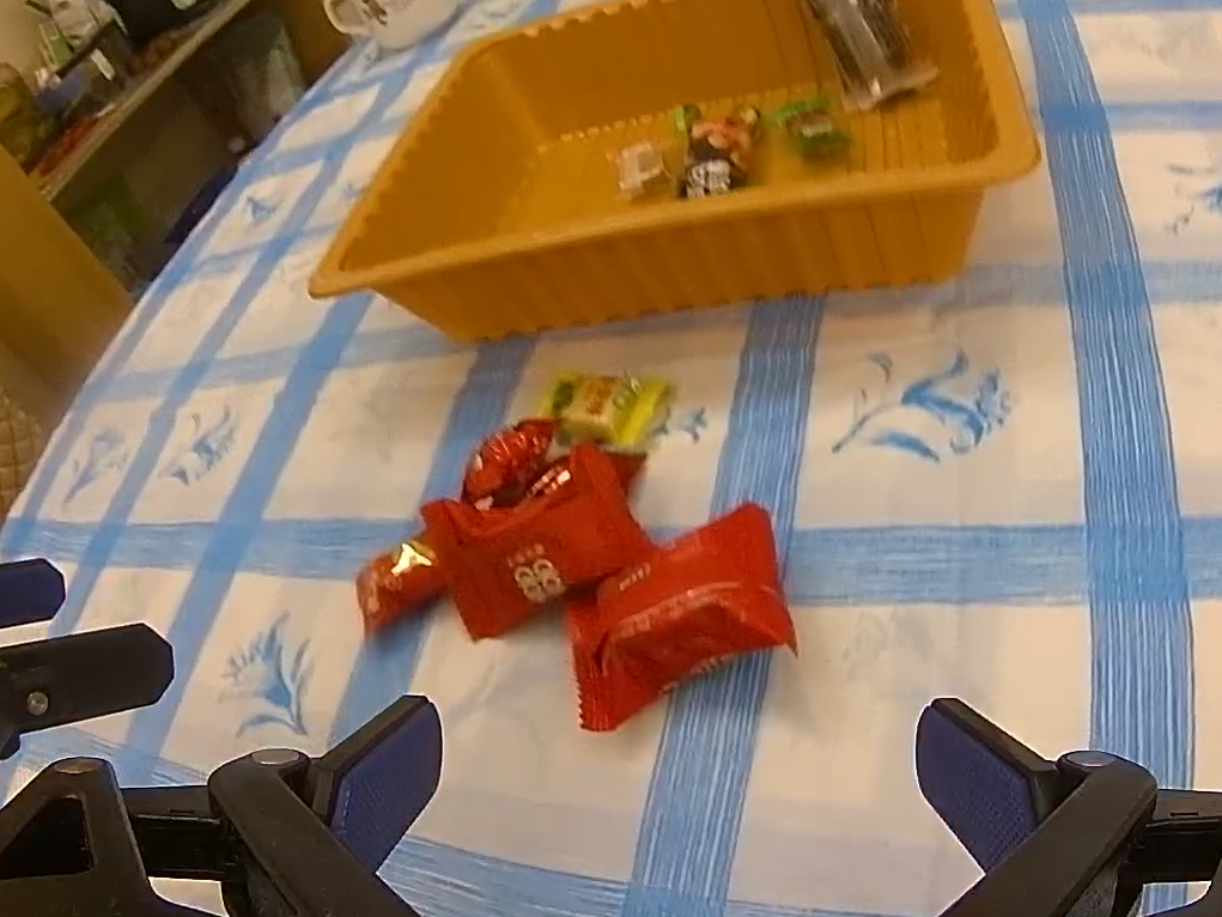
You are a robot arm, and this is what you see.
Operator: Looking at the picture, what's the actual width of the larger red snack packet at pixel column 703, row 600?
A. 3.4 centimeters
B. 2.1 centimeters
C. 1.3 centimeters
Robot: A. 3.4 centimeters
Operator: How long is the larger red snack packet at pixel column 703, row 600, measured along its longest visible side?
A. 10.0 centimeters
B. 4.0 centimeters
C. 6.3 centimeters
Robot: C. 6.3 centimeters
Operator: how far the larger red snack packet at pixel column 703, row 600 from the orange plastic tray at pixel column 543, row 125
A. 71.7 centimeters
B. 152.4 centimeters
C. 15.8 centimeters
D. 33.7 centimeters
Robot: D. 33.7 centimeters
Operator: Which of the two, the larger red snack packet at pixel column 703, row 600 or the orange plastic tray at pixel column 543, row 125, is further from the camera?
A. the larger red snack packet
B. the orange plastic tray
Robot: B. the orange plastic tray
